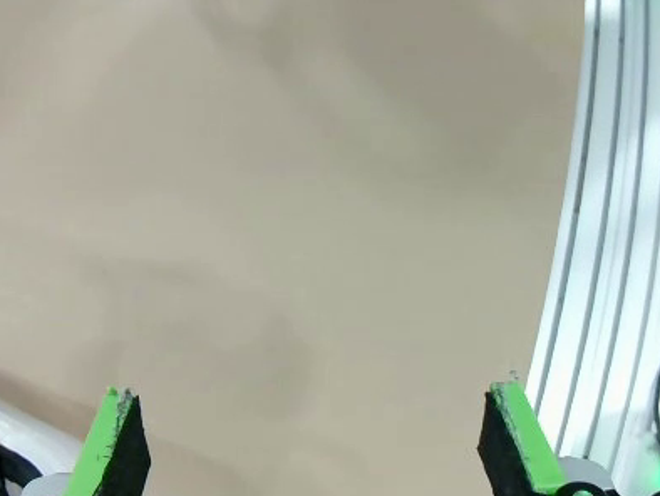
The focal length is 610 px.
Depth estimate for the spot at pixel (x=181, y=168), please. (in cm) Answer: Somewhere near 45.4 centimeters.
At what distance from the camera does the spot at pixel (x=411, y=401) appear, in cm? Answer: The depth is 40.4 centimeters.
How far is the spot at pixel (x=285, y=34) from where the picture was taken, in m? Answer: Looks like 0.467 meters.
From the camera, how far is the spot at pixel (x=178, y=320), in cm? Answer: It's about 43.2 centimeters away.
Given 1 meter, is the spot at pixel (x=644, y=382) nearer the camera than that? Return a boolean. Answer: true
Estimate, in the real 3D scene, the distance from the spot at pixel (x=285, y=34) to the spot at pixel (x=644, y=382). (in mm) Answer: 457 millimeters
